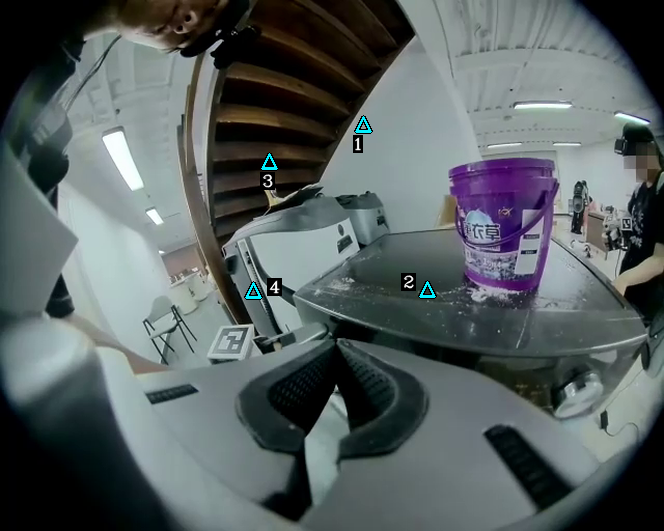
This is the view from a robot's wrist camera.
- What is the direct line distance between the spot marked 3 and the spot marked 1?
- About 95.0 cm
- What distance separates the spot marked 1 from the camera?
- About 120.0 cm
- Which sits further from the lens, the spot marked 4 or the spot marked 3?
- The spot marked 3
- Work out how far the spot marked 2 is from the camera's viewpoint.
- About 22.7 cm
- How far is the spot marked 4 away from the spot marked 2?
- About 73.3 cm
